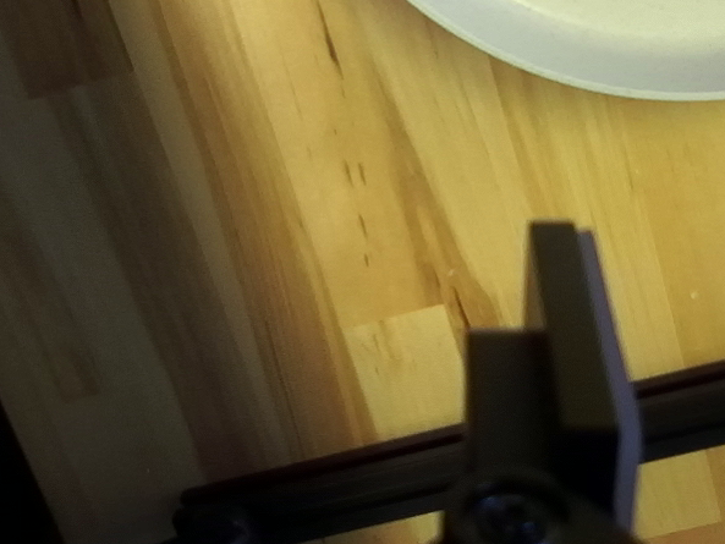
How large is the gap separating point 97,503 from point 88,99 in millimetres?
143

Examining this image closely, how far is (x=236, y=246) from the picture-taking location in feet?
1.370

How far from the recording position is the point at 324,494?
0.438 metres

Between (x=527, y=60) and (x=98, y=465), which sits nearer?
(x=527, y=60)

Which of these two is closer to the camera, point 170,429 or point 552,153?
point 552,153

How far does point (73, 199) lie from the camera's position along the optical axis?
16.38 inches

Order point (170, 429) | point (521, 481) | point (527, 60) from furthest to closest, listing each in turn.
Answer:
point (170, 429)
point (527, 60)
point (521, 481)

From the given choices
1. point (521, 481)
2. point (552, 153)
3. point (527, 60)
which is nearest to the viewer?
point (521, 481)

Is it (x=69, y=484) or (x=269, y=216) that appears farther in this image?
(x=69, y=484)

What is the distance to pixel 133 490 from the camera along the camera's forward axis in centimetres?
45.2

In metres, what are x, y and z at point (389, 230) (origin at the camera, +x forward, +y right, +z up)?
(0.412, 0.009, 0.013)

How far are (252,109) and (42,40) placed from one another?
0.066m

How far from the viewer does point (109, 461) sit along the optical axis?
0.449 meters

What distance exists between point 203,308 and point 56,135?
7.1 cm

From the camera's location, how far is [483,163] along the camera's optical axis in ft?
1.317

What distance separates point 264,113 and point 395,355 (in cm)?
9.0

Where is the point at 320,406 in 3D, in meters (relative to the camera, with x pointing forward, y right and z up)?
(0.436, -0.014, -0.045)

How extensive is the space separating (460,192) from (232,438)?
116 millimetres

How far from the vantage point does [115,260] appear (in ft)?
1.385

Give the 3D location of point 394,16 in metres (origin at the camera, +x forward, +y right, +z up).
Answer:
(0.388, 0.010, 0.076)

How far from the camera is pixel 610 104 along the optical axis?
0.392 meters

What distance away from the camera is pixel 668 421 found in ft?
1.387

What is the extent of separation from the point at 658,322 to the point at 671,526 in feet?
0.253
